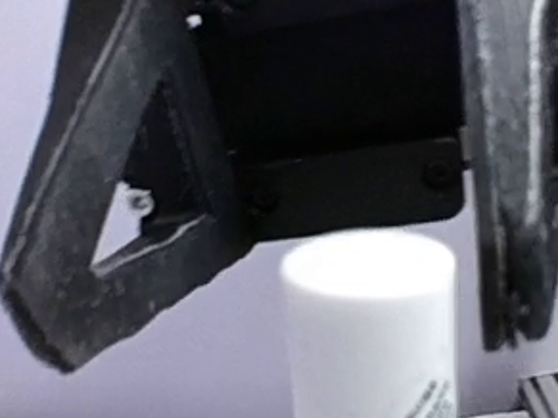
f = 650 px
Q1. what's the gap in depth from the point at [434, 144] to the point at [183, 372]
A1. ~0.640 meters

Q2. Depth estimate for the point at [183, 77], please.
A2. ~0.129 meters

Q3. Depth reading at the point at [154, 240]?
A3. ~0.117 meters

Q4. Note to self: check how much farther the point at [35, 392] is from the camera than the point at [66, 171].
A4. ~0.721 meters

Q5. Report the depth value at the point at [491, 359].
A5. ~0.727 meters

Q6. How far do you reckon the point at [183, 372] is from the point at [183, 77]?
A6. ~0.686 meters

